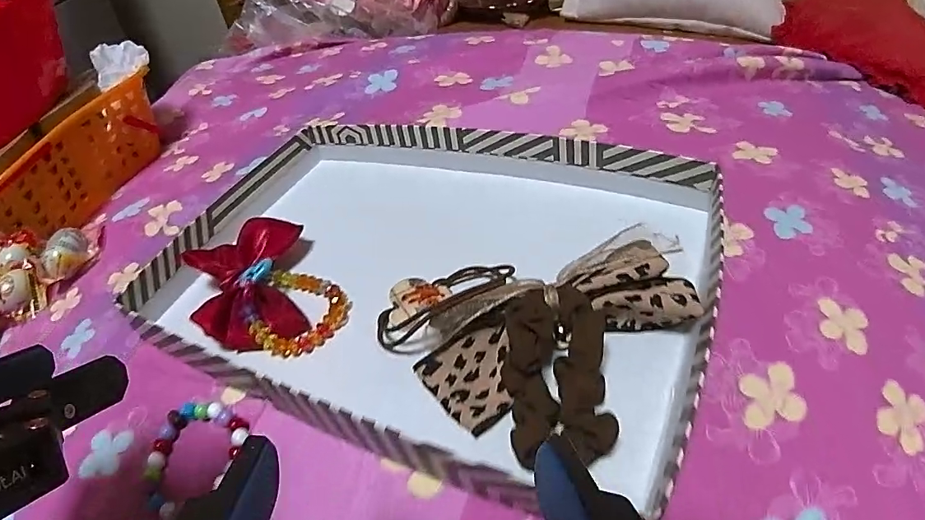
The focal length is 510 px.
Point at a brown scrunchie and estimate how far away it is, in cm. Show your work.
Location: (533, 322)
Opposite edges: (503, 385), (601, 372)
Size in the image = sqrt((601 - 503)^2 + (385 - 372)^2) = 99 px
Actual size: about 4.2 cm
Distance from the camera = focal length * actual size / size in the image = 510 * 4.2 / 99 = 21.6 cm
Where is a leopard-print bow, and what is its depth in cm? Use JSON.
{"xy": [474, 378], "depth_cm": 23.7}
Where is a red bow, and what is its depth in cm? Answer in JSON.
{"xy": [240, 266], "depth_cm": 31.4}
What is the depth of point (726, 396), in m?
0.197
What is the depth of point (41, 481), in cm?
10.8
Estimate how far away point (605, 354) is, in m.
0.229
